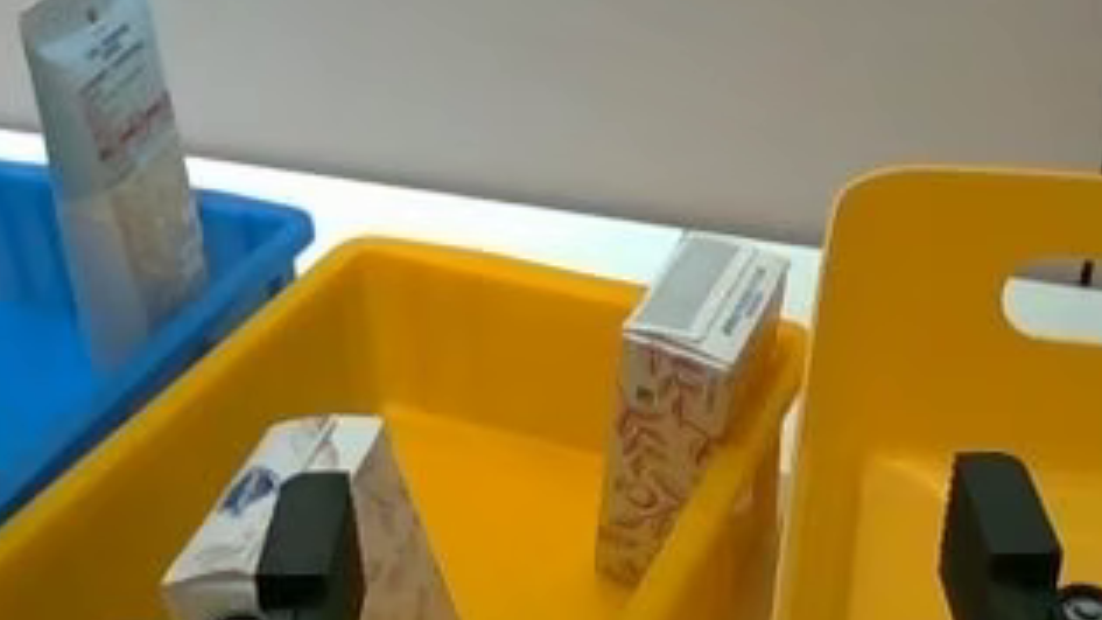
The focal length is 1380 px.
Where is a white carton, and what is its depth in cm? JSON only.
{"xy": [701, 331], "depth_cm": 38.9}
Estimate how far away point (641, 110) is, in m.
0.647
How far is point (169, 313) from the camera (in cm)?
48.2
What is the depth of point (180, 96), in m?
0.726
